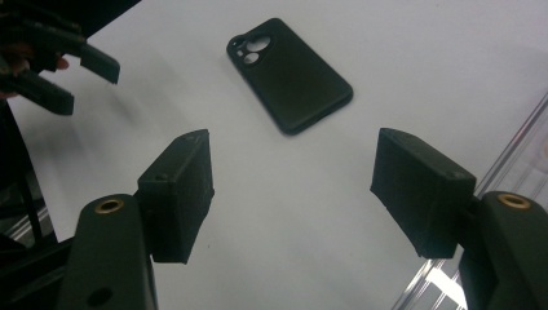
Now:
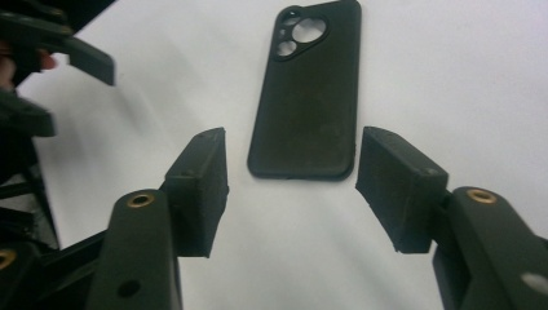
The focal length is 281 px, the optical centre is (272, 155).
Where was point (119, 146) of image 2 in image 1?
[115, 139]
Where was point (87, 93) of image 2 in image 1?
[85, 100]
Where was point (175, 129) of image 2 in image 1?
[164, 123]
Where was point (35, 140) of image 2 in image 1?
[34, 139]
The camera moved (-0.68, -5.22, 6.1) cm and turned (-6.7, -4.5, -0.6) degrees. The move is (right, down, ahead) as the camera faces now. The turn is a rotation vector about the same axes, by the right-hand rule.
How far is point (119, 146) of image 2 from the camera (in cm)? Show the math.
Match in image 1: (115, 139)
Lens distortion: small
Corrected for the turn = (115, 139) rotated by (6.7, 4.5, 0.6) degrees = (141, 105)
Parallax in y = 105 - 146 = -41 px
Pixels from centre = 105 - 155 = -50 px
Depth = (focal length * move down - pixels from centre * move ahead) / parallax = (281 * (-5.22) - (-50) * 6.1) / (-41) = (-1466.82 - (-305)) / (-41) = -1161.82 / (-41) = 28.3 cm
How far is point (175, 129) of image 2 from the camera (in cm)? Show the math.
Match in image 1: (164, 123)
Lens distortion: small
Corrected for the turn = (164, 123) rotated by (6.7, 4.5, 0.6) degrees = (187, 89)
Parallax in y = 89 - 129 = -40 px
Pixels from centre = 89 - 155 = -66 px
Depth = (focal length * move down - pixels from centre * move ahead) / parallax = (281 * (-5.22) - (-66) * 6.1) / (-40) = (-1466.82 - (-402.6)) / (-40) = -1064.22 / (-40) = 26.6 cm
